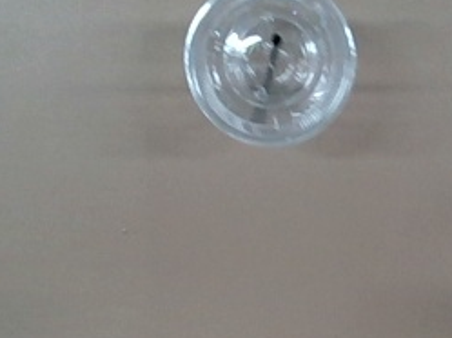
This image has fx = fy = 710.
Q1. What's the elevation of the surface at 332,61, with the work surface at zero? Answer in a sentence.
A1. It's 13.9 cm up.

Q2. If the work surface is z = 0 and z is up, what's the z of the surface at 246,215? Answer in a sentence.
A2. Its height is 0.0 cm.

